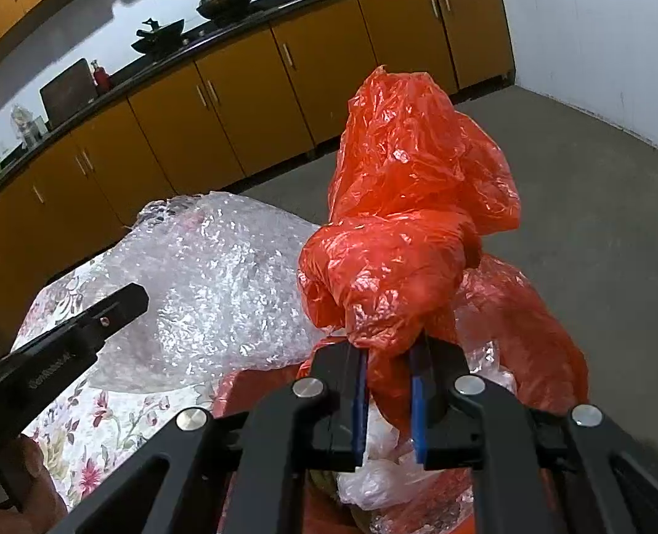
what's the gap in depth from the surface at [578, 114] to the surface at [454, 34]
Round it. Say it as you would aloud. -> Twenty-one centimetres.
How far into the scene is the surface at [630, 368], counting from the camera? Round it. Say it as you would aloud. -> Fifty-nine centimetres.
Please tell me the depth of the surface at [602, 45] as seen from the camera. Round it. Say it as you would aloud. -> Ninety-nine centimetres.
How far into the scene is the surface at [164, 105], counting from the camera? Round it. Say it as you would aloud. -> One hundred fifty-five centimetres.
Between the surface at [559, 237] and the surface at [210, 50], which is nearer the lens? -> The surface at [559, 237].
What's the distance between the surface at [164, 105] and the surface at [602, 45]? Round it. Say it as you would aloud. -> One hundred ninety-two centimetres.
